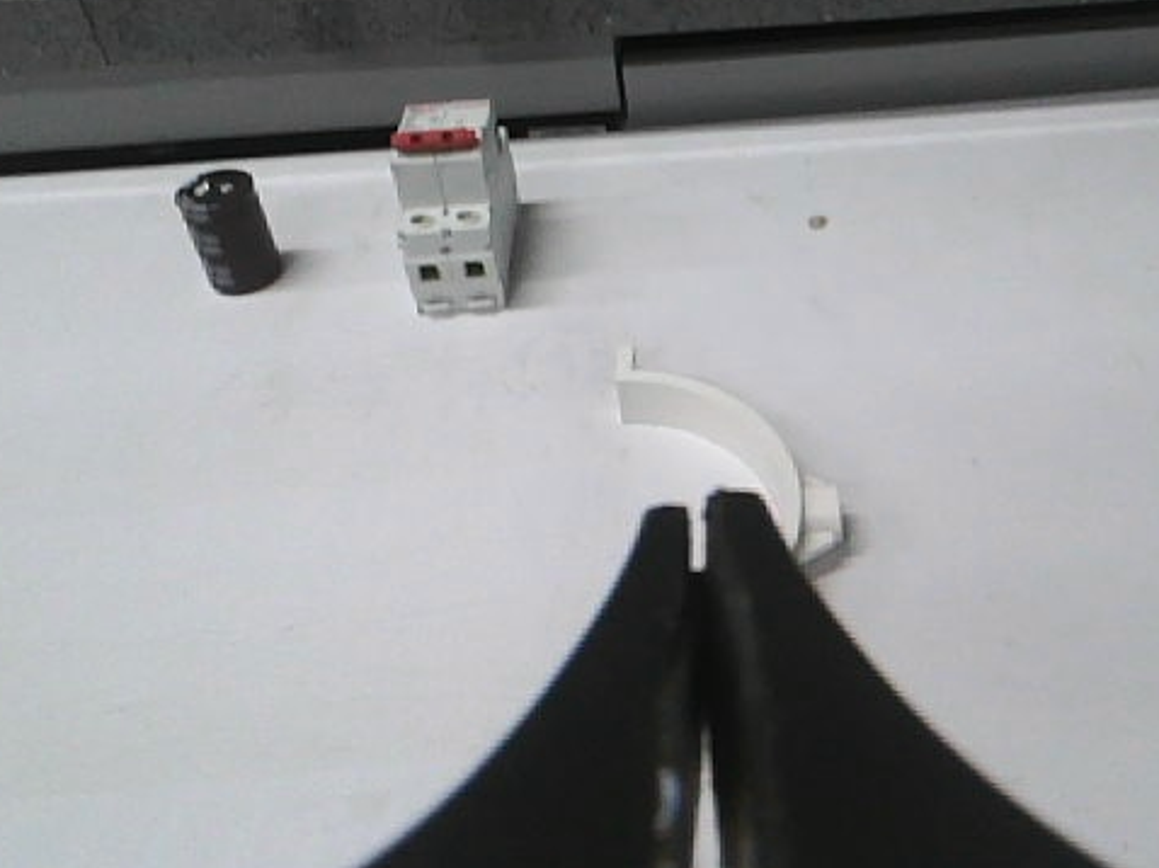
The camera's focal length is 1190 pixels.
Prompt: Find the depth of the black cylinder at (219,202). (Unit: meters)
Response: 0.474

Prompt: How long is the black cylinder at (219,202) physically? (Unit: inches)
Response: 2.0

